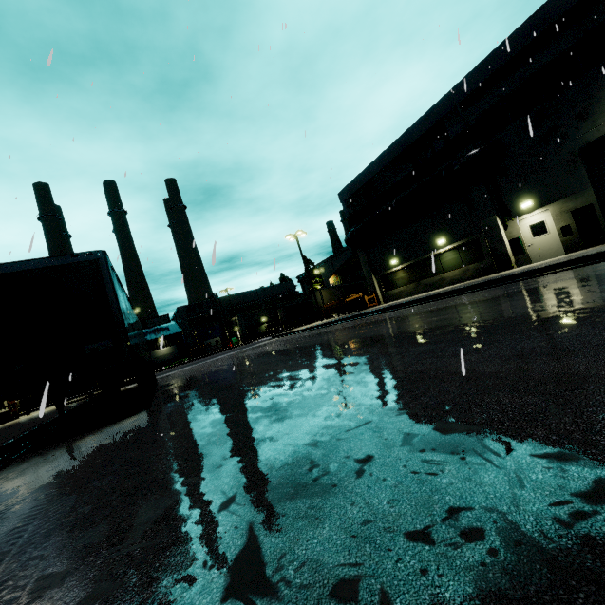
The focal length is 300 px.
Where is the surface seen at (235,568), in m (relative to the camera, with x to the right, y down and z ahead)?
(-0.29, 1.16, 1.33)

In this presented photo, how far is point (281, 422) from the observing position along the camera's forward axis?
317cm

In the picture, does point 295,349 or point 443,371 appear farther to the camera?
point 295,349

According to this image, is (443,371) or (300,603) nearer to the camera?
(300,603)

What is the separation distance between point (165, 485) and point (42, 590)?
898 millimetres

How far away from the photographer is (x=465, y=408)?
217 cm

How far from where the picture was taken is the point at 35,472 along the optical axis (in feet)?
14.2

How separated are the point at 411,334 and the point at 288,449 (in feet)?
15.1

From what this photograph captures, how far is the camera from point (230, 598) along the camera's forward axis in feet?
3.86

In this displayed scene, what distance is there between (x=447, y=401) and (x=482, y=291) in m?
11.1

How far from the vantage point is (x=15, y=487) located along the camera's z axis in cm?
384

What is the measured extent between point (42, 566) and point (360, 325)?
12381 mm

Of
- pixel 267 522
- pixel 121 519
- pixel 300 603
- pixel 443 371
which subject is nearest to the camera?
pixel 300 603

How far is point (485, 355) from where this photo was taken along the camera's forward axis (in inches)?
130

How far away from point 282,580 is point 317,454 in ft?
3.31

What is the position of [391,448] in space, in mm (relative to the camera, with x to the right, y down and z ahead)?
(568, 934, 1935)

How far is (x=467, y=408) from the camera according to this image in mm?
2165

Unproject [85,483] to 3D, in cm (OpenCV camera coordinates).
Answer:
(-222, 187, 312)

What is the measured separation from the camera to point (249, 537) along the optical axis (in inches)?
59.3

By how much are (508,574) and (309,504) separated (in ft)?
3.06

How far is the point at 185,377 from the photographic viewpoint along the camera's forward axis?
14.5 meters

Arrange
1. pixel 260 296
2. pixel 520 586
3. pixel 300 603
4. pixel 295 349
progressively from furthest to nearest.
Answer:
pixel 260 296
pixel 295 349
pixel 300 603
pixel 520 586

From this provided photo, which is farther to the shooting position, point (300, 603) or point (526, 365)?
point (526, 365)
